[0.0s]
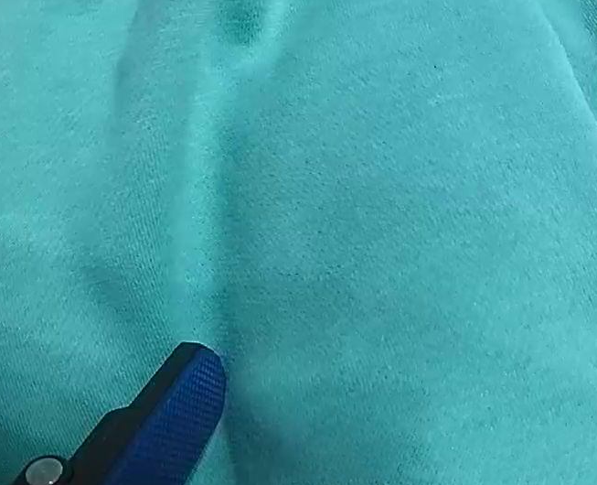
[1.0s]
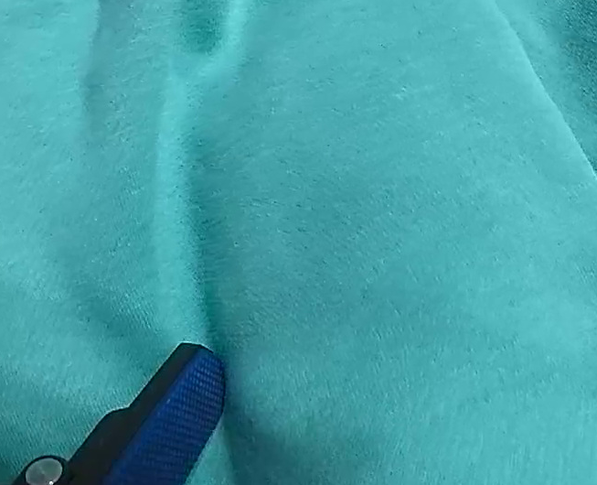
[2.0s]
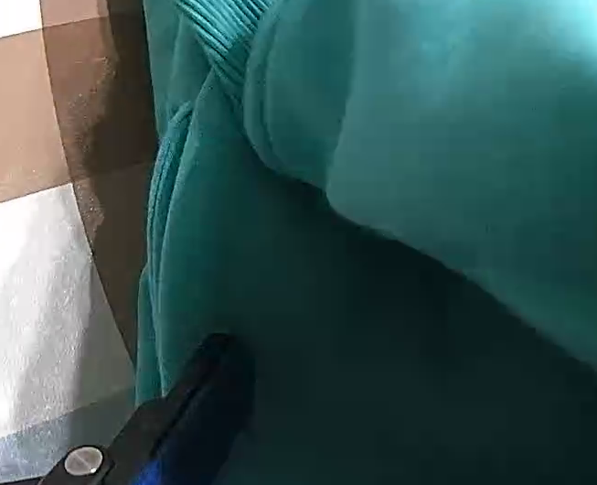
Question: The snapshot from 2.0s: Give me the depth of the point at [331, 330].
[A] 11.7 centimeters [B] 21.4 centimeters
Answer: A

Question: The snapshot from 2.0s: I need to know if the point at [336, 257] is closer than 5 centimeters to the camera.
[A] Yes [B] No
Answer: B

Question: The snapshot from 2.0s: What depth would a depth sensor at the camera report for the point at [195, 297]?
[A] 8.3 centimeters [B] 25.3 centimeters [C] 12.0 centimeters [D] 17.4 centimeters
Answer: C

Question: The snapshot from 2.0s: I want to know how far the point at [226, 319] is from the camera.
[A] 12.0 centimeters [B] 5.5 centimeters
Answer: A

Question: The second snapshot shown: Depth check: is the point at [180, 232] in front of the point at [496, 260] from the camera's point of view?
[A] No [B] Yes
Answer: A

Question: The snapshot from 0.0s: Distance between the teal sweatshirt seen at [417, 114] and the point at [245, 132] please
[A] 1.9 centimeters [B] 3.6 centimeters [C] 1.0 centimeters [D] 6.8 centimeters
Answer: B

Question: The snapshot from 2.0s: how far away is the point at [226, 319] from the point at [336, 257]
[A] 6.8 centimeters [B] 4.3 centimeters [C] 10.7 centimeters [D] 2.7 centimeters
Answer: D

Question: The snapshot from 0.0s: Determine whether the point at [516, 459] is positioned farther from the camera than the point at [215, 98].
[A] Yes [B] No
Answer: B

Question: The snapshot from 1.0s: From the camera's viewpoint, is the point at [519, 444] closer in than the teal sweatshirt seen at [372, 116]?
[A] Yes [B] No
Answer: A

